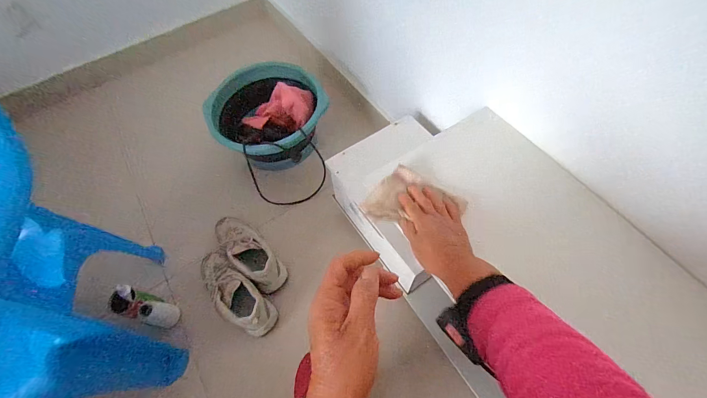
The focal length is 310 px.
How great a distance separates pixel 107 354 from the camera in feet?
2.172

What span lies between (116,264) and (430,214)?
0.744 meters

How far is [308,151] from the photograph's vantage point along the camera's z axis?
0.924 metres

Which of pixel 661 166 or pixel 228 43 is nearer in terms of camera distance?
pixel 661 166

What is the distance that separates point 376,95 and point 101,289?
34.74 inches

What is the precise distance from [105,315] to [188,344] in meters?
0.218

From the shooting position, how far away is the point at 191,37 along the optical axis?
3.968ft

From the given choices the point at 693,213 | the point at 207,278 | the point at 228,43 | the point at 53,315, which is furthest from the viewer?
the point at 228,43

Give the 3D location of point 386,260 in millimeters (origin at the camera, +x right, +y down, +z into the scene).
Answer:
(82, 152, 772)

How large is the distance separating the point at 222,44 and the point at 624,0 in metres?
1.315

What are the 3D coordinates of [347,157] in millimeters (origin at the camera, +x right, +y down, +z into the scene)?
(-16, -101, 754)

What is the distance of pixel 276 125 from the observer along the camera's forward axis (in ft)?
3.228

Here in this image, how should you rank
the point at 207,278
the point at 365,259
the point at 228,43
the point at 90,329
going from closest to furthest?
the point at 365,259
the point at 90,329
the point at 207,278
the point at 228,43

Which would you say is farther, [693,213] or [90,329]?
[90,329]

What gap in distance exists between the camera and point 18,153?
53.4cm

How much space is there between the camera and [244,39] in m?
1.346

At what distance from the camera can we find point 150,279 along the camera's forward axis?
0.867 metres

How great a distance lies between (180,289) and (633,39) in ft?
4.066

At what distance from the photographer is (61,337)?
22.44 inches

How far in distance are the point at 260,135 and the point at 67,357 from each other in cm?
68.9

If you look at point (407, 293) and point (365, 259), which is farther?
point (407, 293)

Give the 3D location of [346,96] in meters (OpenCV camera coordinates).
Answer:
(-0.026, -0.365, 1.113)

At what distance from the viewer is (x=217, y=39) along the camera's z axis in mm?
1284
